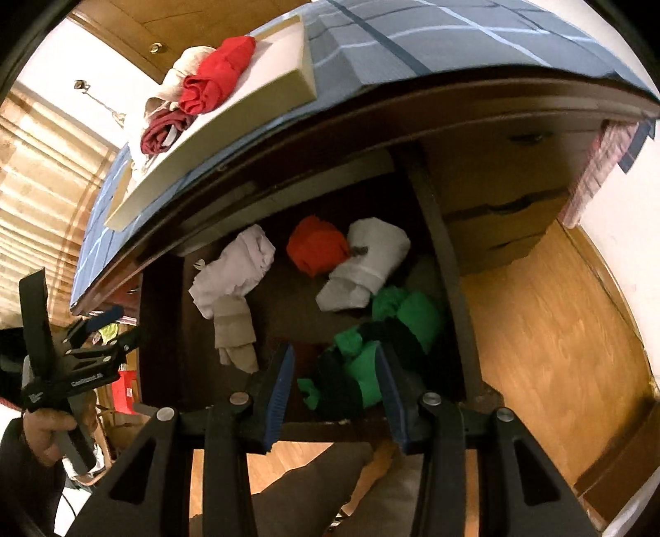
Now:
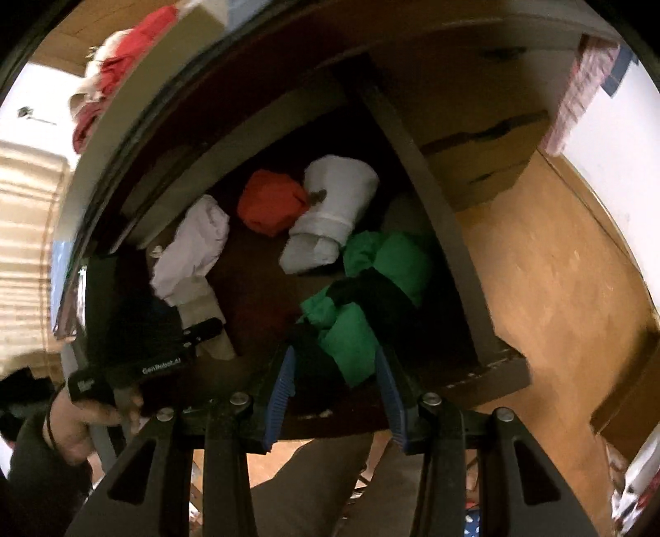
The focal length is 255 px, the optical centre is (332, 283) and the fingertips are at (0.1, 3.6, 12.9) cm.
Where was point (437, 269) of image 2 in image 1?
[445, 324]
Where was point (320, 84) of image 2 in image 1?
[374, 152]
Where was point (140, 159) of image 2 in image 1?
[214, 190]
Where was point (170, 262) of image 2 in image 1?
[212, 277]
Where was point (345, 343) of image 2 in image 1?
[366, 370]
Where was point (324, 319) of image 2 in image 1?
[352, 350]
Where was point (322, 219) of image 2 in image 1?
[360, 270]
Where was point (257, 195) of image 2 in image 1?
[307, 239]
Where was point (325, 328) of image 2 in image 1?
[351, 358]
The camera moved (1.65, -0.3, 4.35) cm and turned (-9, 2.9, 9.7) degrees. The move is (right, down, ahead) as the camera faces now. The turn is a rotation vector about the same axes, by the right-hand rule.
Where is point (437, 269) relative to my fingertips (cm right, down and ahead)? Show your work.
In image 1: (445, 324)
Lens distortion: small
Without the rotation = (445, 324) rotated by (9, -2.9, -9.7) degrees = (431, 265)
Disparity in x = 431 − 437 = -6 px, too small to triangulate
Depth ≈ 16.4 cm
Right of the camera ≈ 7.2 cm
Down from the camera ≈ -1.0 cm
Offset = (right, down, depth) − fingertips = (7.2, -1.0, 16.4) − (0.1, 3.6, 12.9) = (7.1, -4.6, 3.5) cm
Between the fingers? no
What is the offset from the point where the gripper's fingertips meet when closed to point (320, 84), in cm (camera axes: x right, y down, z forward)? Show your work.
In image 1: (374, 152)
Lens distortion: too large to triangulate
Depth ≈ 17.4 cm
Right of the camera ≈ -1.1 cm
Down from the camera ≈ -17.7 cm
Offset = (right, down, depth) − fingertips = (-1.1, -17.7, 17.4) − (0.1, 3.6, 12.9) = (-1.2, -21.3, 4.5) cm
Between the fingers? no
